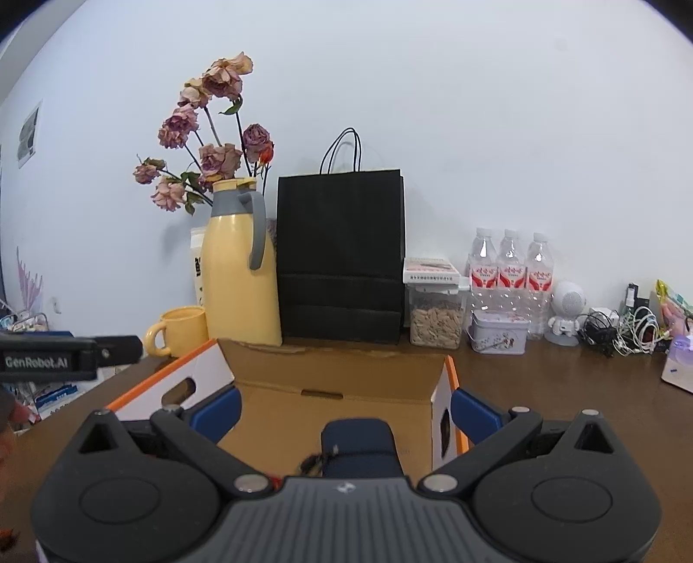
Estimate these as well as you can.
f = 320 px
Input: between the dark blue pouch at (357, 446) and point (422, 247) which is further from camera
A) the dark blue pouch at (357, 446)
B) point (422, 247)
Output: B)
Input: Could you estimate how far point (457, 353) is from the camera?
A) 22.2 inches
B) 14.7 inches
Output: A)
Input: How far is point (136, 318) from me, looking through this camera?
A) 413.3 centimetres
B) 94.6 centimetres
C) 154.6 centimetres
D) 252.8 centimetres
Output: B)
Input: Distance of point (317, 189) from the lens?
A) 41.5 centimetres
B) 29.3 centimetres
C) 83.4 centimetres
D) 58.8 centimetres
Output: D)
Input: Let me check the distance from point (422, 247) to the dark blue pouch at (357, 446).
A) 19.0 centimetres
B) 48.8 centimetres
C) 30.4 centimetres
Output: B)
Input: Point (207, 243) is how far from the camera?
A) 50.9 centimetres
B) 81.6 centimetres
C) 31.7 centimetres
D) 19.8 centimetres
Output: A)
